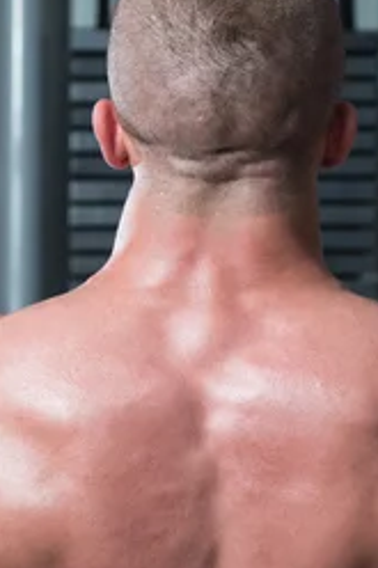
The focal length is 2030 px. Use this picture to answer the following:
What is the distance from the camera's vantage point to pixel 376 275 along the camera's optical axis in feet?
8.51

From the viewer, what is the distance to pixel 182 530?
1.31 meters

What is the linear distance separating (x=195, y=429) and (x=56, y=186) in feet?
4.10

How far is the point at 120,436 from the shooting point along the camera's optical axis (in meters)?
1.32

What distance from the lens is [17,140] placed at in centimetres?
252

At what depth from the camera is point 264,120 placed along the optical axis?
1.37 metres

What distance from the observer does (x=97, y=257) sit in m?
2.62

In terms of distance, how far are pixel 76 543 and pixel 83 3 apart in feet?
13.2

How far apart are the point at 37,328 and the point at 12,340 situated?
2 cm

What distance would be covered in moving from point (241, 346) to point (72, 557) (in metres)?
0.18

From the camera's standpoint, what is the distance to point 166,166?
4.56 ft

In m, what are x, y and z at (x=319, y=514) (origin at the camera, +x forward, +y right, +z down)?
(1.31, 0.08, 0.15)

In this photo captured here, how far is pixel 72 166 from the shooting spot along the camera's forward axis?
260 cm

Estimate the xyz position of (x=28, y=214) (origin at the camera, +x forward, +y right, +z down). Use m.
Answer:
(2.51, -0.20, -0.09)

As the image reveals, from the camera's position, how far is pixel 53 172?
8.31ft

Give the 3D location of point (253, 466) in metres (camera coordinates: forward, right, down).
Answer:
(1.31, 0.04, 0.12)

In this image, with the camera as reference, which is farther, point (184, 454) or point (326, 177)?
point (326, 177)

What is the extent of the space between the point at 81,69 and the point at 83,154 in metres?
0.12

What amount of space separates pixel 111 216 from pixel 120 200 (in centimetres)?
3

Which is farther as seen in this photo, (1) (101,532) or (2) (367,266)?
(2) (367,266)

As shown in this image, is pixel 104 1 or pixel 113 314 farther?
pixel 104 1
